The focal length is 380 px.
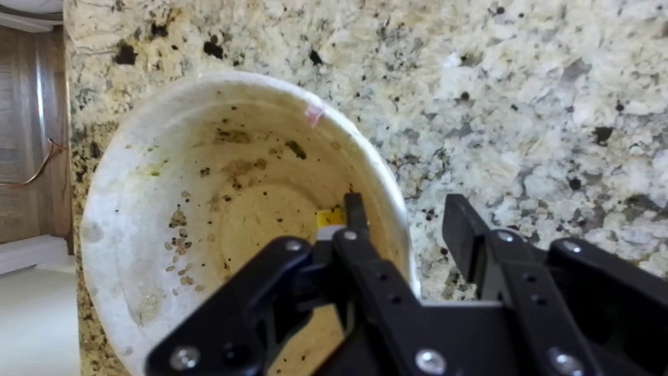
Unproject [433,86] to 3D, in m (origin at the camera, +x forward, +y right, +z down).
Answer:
(0.226, 0.057, -0.060)

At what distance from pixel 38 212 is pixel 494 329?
217.5 cm

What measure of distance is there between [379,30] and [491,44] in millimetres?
65

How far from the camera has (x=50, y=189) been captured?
5.598 feet

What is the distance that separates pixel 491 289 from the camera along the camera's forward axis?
0.124m

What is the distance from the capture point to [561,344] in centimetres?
7.2

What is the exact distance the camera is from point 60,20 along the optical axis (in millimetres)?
1432

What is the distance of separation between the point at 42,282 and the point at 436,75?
1.657 meters

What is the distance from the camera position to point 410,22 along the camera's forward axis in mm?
226

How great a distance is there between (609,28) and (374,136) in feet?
0.438

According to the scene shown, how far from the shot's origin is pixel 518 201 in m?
0.218

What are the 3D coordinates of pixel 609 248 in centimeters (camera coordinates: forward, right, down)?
(20.7, 14.7, 3.2)

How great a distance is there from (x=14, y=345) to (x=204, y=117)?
111.4 cm

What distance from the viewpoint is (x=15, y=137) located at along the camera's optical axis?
68.92 inches

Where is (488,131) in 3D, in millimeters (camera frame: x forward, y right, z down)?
(219, 87, -33)

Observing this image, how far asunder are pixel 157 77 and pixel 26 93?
1907 mm

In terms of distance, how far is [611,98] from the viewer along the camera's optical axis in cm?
20.0

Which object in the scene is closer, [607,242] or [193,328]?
[193,328]

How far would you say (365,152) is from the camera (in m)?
0.169

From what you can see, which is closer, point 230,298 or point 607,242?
point 230,298

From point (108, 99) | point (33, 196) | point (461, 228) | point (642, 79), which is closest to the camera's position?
point (461, 228)

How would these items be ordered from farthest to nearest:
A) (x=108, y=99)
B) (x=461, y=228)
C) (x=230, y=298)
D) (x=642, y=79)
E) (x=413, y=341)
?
(x=108, y=99) > (x=642, y=79) > (x=461, y=228) > (x=230, y=298) > (x=413, y=341)

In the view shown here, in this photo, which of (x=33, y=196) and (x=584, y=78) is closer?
(x=584, y=78)
